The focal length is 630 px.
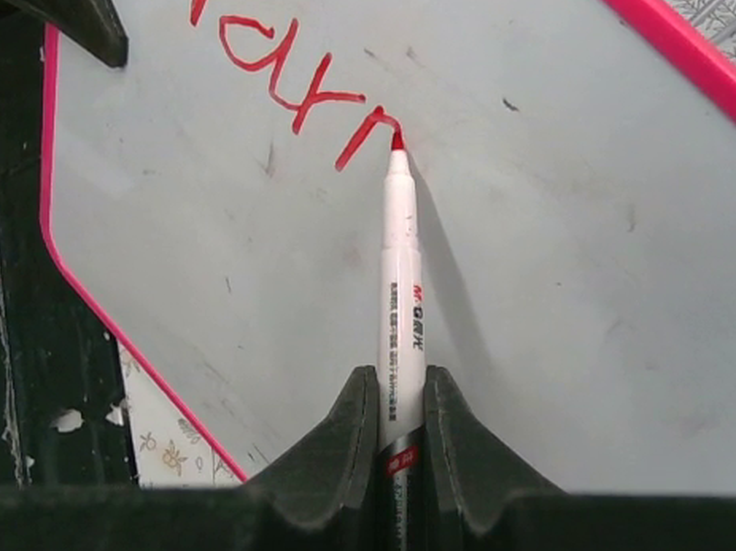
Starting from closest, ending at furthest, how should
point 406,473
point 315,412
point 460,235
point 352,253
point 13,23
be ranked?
1. point 406,473
2. point 460,235
3. point 352,253
4. point 315,412
5. point 13,23

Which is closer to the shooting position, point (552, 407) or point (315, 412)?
point (552, 407)

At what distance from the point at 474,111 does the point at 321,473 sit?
0.088m

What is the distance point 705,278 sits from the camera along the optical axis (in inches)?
4.61

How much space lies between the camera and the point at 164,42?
0.663ft

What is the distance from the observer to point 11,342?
0.379 m

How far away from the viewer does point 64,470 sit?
0.356 m

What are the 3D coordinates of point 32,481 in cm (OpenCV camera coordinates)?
(-18.8, 11.6, 35.8)

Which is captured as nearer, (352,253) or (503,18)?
(503,18)

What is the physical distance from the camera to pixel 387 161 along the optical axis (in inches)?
6.34

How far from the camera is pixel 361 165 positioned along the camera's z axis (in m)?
0.168

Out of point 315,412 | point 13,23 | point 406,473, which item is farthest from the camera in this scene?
point 13,23

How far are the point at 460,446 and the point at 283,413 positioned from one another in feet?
0.547

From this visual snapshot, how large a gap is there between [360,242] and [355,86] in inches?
1.71

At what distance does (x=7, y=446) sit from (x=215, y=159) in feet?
0.842

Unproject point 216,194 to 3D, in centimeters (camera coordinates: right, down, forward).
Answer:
(-5.1, -2.8, 21.8)

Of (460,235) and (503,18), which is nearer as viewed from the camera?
(503,18)

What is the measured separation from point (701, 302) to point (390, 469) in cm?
6.9

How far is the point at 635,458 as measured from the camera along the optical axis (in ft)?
0.474

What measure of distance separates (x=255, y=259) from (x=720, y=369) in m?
0.150

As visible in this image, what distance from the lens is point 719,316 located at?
0.118 meters

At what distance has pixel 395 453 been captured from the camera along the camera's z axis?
116 mm

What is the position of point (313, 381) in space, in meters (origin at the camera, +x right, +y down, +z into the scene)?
(-0.019, 0.039, 0.227)
